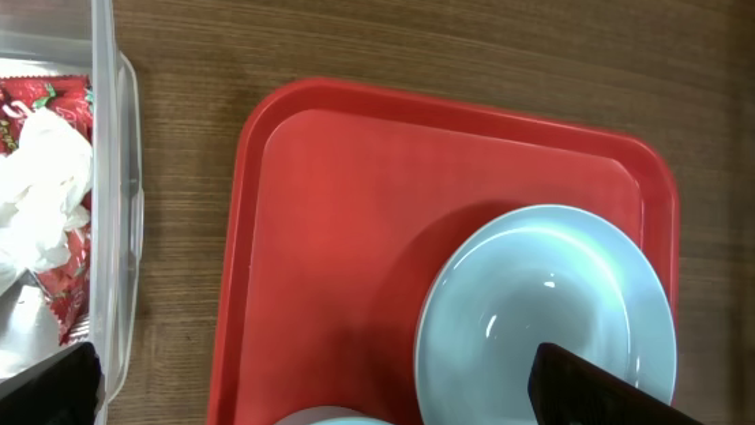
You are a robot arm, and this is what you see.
* **TCP lateral offset to the red wrapper at pixel (11, 94):** Left 14.6 centimeters.
* **the red wrapper at pixel (11, 94) distance along gripper axis:** 14.0 centimeters.
* **in-hand camera vertical offset from the gripper axis to the red wrapper at pixel (11, 94):** Up 3.0 centimeters.
